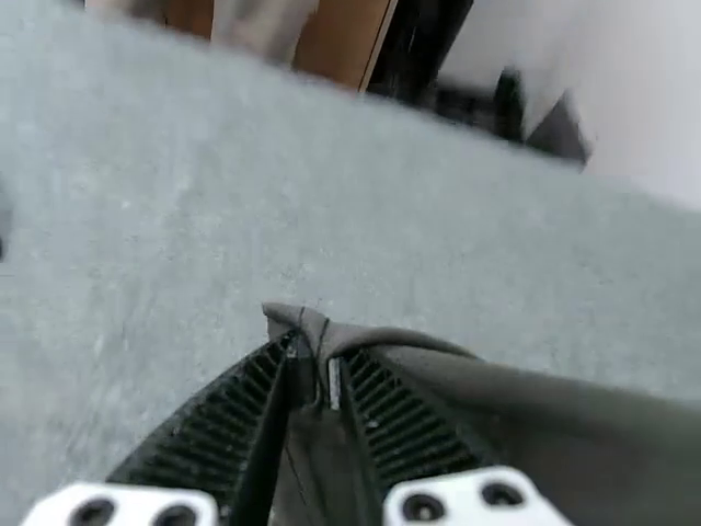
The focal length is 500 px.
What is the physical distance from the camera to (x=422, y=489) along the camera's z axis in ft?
0.241

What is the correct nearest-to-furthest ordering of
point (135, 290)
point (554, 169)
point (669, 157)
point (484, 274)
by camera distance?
point (135, 290) < point (484, 274) < point (554, 169) < point (669, 157)

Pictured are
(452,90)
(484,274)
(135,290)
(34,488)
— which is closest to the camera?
(34,488)

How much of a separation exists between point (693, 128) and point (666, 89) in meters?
0.116

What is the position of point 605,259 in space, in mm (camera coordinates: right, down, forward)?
(267, 3, 499)

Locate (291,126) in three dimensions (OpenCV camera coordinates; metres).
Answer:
(-0.046, -0.134, 0.516)

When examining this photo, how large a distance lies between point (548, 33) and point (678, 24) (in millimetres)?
512

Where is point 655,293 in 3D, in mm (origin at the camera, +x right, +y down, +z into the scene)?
(308, 35, 484)

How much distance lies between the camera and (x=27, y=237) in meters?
0.380

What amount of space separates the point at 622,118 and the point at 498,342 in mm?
879

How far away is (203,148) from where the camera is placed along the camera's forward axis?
47.2 centimetres

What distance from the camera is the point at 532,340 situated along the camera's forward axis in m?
0.422

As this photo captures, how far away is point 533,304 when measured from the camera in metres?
0.445

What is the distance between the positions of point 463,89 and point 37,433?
1.593m

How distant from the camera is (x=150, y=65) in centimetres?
52.8

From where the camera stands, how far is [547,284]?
0.462m

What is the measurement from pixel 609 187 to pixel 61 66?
1.969ft

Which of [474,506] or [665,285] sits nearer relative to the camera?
[474,506]

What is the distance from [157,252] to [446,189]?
0.943 ft

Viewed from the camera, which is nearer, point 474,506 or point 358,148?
point 474,506

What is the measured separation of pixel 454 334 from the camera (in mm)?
407

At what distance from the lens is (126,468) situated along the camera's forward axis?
0.082 metres

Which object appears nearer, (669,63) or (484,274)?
(484,274)
